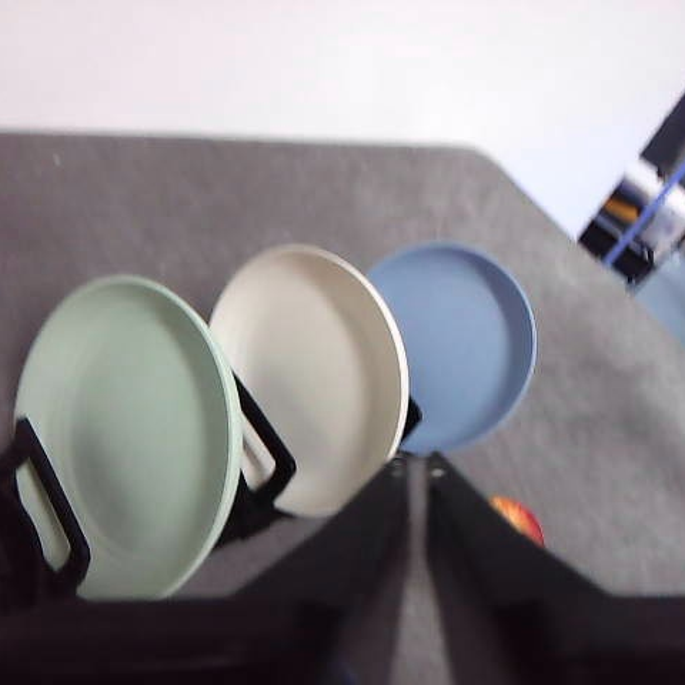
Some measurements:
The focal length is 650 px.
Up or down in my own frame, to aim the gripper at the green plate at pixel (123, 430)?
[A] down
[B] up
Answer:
[A]
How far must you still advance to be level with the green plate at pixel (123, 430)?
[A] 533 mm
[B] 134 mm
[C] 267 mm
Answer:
[C]
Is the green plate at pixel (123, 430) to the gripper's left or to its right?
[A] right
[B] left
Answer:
[B]
